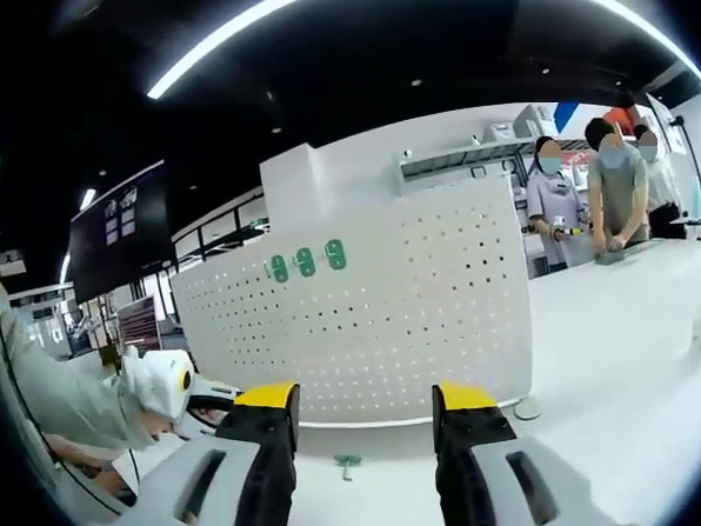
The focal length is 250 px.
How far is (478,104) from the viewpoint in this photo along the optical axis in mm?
2367

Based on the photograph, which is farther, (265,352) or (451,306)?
(265,352)

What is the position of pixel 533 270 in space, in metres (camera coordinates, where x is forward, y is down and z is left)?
(2.162, 0.063, -1.966)

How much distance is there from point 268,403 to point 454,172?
9.794 ft

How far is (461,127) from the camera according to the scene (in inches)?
96.04

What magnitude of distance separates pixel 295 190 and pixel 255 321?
8.685 feet

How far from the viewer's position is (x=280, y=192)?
9.518 ft

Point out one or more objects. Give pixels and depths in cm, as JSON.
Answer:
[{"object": "plate", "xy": [394, 321], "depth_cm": 35.4}]

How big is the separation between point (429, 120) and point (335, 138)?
1.196m

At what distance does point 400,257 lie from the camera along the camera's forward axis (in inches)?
13.52

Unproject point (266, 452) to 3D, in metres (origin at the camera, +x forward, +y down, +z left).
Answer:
(0.049, 0.049, 0.023)

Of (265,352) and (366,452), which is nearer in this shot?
(366,452)

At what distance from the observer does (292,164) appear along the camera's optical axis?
9.306ft

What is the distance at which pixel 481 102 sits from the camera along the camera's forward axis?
2351mm

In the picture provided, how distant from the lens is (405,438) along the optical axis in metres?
0.328

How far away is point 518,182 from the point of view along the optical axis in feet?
7.711

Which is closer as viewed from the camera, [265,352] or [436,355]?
[436,355]

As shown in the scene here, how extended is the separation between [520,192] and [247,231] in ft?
12.760
